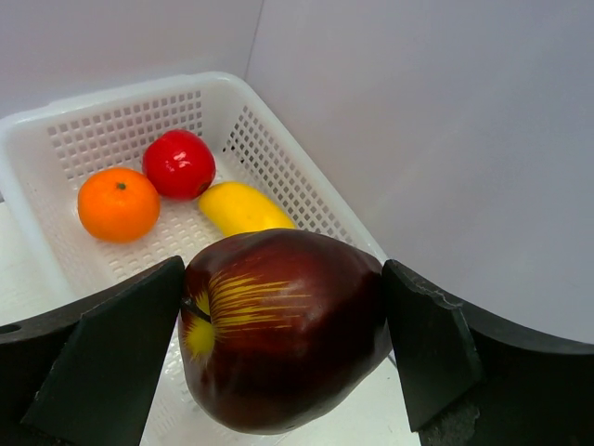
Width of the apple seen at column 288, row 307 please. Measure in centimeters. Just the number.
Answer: 7.6
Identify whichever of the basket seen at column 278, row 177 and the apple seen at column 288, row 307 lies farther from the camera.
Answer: basket
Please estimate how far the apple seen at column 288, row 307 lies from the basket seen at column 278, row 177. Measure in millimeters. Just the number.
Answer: 333
